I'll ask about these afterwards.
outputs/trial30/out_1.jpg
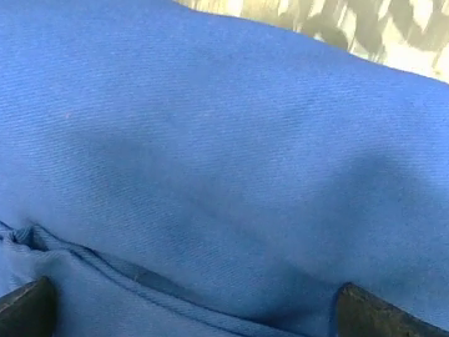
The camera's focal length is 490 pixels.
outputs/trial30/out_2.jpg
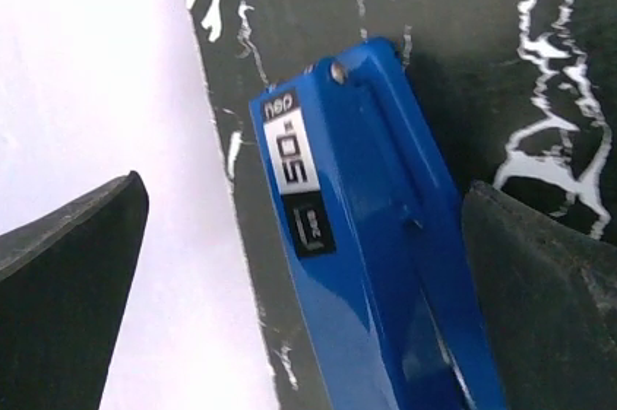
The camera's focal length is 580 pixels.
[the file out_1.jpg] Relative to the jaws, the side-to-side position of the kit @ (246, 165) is 1.4 centimetres to the right.
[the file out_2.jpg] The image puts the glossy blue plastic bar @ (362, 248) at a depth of 13.4 centimetres.
